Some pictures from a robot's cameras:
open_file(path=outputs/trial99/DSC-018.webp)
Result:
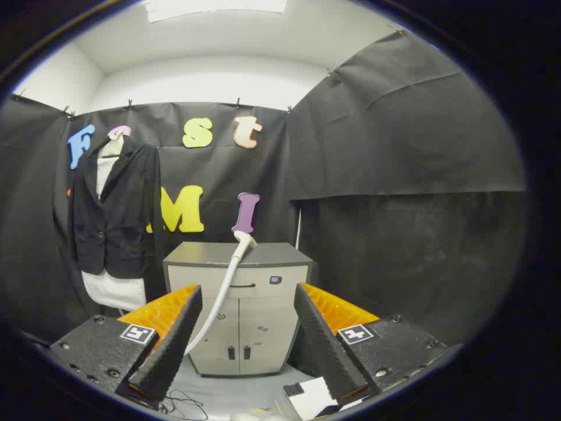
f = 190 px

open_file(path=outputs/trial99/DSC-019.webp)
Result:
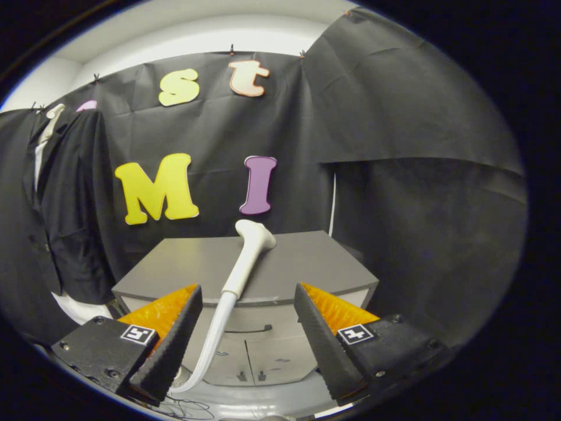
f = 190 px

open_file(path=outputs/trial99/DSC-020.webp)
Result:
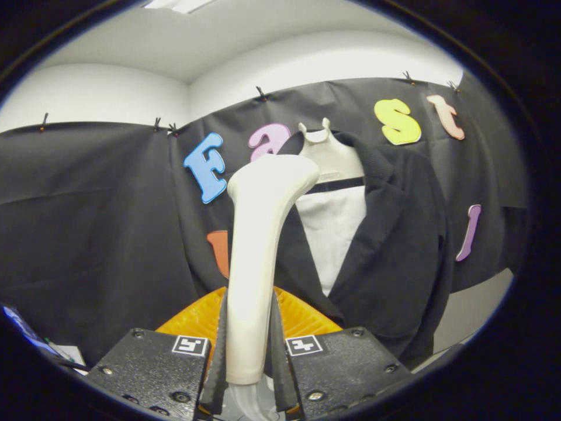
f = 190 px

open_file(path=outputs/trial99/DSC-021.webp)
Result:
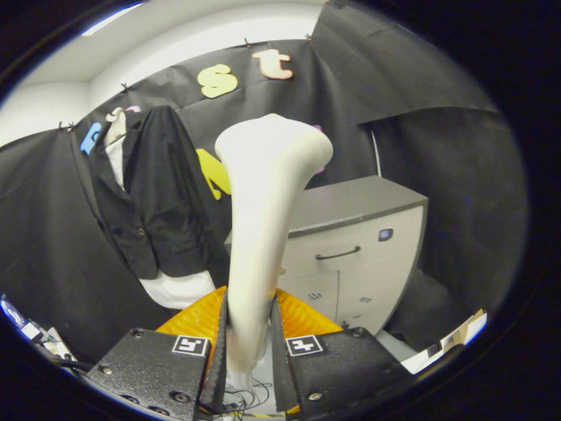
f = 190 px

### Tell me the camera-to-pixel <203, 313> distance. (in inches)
Roughly 4 inches

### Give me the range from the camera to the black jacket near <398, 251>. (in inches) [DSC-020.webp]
Roughly 10 inches

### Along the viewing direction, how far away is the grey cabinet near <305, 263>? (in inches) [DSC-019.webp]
Roughly 15 inches

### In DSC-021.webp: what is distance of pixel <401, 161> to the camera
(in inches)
Roughly 28 inches

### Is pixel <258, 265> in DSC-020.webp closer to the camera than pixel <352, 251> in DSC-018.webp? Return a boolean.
True

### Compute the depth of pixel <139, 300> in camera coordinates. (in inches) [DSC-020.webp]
Roughly 23 inches

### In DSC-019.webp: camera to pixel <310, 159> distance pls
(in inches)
Roughly 30 inches

